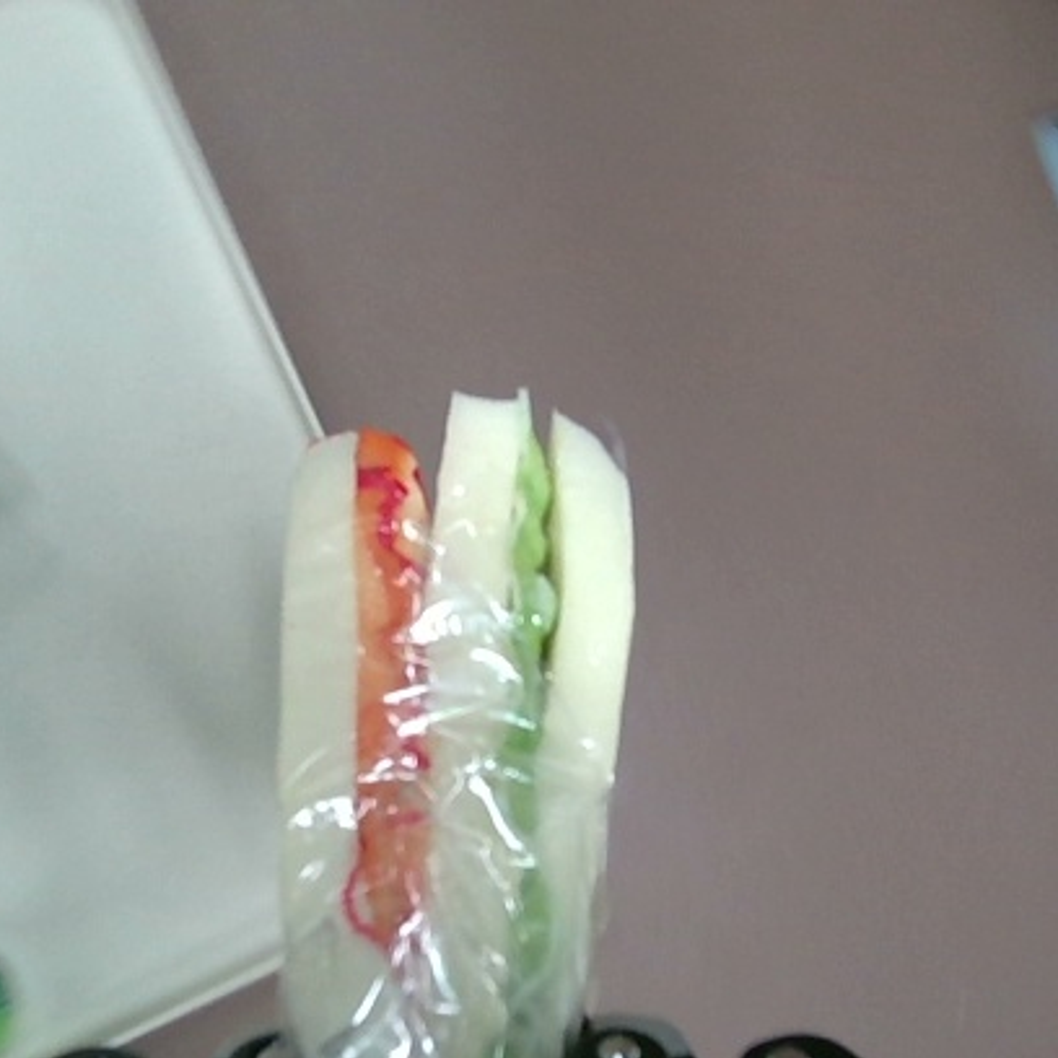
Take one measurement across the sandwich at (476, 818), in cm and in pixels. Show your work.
Real size ≈ 4.2 cm
Endpoints: (283, 818), (608, 818)
Apparent size = 608 − 283 = 325 px
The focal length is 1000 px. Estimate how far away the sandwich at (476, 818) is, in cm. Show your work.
Distance from the camera = focal length × real size ÷ apparent size = 1000 × 4.2 ÷ 325 = 12.9 cm
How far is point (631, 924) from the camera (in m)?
0.400
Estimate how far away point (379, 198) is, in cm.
38.6
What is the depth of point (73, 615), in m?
0.367
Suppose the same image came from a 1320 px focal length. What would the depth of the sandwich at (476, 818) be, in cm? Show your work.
Distance from the camera = focal length × real size ÷ apparent size = 1320 × 4.2 ÷ 325 = 17.1 cm
